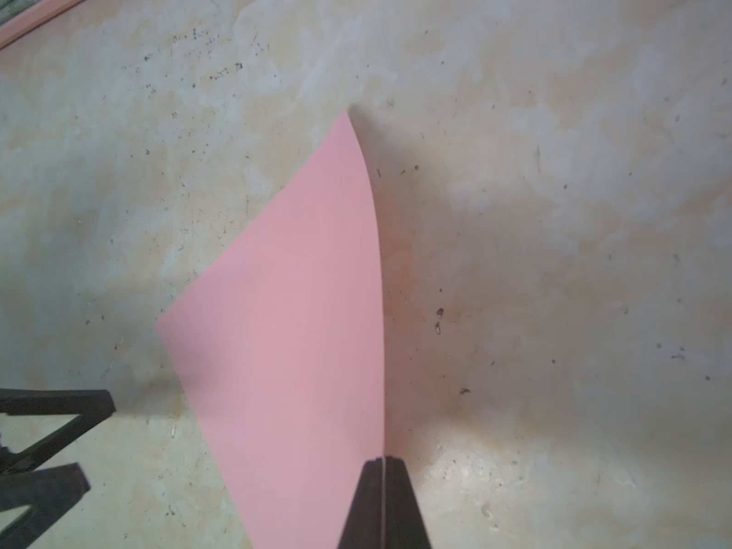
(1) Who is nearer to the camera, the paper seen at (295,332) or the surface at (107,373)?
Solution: the paper seen at (295,332)
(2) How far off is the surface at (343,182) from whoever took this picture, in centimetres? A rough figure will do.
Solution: approx. 17 centimetres
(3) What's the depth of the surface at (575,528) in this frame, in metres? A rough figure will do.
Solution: approx. 0.12 metres
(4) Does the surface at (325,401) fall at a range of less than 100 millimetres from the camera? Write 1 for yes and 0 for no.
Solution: 0
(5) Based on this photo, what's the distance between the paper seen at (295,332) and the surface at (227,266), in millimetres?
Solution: approx. 63 millimetres
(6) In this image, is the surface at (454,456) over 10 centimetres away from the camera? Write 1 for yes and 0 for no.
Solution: 1
